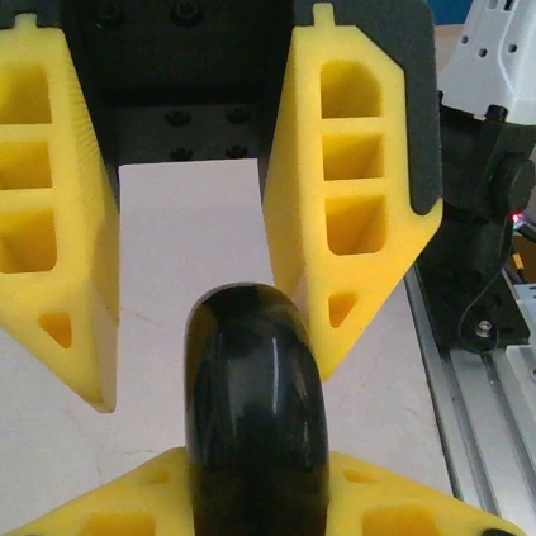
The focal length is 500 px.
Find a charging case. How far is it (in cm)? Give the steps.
Pixel: (254, 374)
Endpoints: (187, 441), (326, 429)
Size in the image = √((326 - 187)² + (441 - 429)²) = 140 px
True size ≈ 1.9 cm
Distance = focal length · true size / size in the image = 500 · 1.9 / 140 = 6.8 cm
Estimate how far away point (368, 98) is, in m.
0.090
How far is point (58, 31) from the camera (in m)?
0.082
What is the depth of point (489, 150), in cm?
33.3
